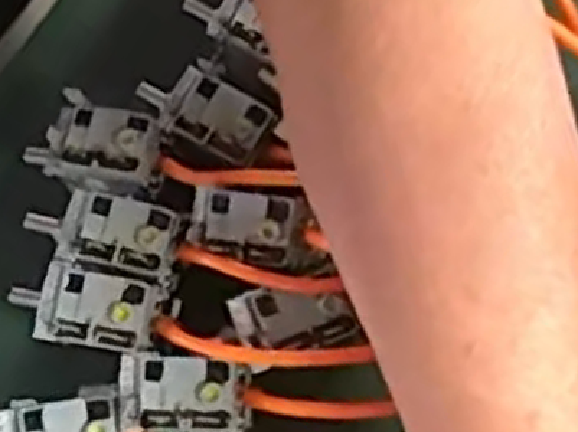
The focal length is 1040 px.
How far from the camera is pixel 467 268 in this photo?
0.820 feet

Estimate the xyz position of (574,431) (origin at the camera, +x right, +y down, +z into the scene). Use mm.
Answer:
(71, 53, 264)

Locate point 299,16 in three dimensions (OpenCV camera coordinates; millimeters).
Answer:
(3, -50, 259)

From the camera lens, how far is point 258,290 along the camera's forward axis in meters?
0.336

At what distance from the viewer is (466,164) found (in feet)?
0.795

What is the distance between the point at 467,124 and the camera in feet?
0.791

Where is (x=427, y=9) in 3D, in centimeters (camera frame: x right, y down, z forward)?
(3.2, -4.7, 23.7)

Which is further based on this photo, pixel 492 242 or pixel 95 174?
pixel 95 174

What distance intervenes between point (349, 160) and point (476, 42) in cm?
4.4

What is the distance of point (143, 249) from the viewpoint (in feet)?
1.121

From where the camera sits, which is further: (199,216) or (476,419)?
(199,216)

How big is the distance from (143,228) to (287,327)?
57 mm

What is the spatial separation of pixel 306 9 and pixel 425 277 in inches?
2.84

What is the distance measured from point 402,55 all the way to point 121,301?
140mm

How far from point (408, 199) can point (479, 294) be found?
0.093 feet

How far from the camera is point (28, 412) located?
322 mm

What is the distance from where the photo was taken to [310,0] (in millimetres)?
253

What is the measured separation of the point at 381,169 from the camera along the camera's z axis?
0.827ft

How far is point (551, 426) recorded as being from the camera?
261mm
